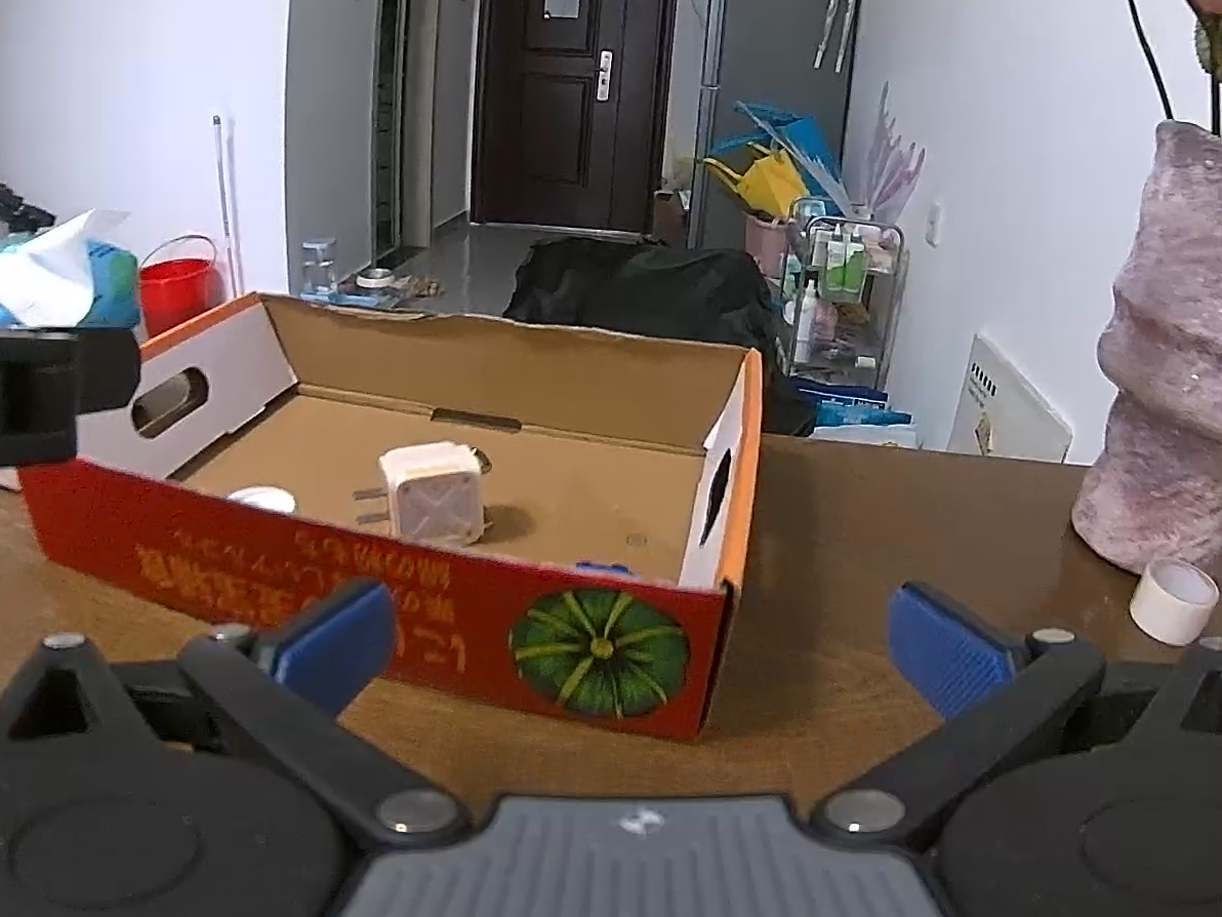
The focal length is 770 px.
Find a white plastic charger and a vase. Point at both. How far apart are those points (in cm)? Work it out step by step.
White plastic charger: at (433, 495), depth ≈ 32.6 cm
Vase: at (1217, 355), depth ≈ 29.1 cm
Difference across the image ≈ 37.4 cm
Depth difference = 32.6 - 29.1 = 3.5 cm
Total distance = √(difference across the image² + depth difference²) = √(37.4² + 3.5²) = 37.6 cm
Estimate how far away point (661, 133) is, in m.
4.370
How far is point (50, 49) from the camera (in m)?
2.128
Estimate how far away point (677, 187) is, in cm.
425.5
